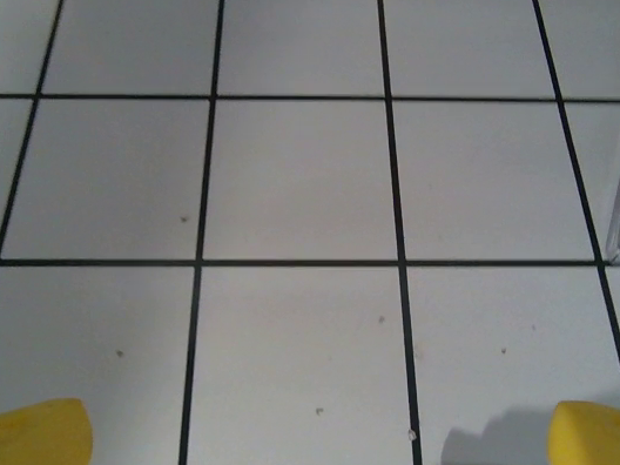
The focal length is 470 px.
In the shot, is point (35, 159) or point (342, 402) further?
point (35, 159)

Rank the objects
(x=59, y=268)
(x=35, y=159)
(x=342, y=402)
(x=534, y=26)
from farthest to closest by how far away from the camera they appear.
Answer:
(x=534, y=26), (x=35, y=159), (x=59, y=268), (x=342, y=402)

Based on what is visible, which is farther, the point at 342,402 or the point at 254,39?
the point at 254,39

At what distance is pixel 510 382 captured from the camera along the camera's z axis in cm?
20.6

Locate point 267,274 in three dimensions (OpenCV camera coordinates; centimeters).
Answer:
(-2.1, 2.0, 22.5)

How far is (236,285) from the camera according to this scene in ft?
0.730

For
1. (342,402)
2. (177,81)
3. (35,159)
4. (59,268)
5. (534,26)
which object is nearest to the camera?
(342,402)

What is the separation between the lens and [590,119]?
26.5 centimetres

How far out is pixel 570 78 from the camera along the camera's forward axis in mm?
277

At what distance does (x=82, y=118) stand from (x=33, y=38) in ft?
0.229

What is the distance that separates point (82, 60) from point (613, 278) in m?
0.314

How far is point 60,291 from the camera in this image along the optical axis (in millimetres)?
220

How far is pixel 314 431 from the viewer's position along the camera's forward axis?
0.196 m

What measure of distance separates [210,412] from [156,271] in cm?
7.2

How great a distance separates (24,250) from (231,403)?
0.422 feet

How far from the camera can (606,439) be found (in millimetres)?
76

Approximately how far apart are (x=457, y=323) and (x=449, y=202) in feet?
0.210

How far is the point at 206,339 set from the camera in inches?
8.33

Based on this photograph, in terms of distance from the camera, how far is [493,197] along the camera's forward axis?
0.801ft

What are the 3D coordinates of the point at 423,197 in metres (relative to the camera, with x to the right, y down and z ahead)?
(0.059, -0.018, 0.243)

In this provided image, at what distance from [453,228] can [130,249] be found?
162mm

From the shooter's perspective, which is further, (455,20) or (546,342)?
(455,20)

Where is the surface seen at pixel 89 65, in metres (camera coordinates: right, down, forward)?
(-0.129, -0.098, 0.275)
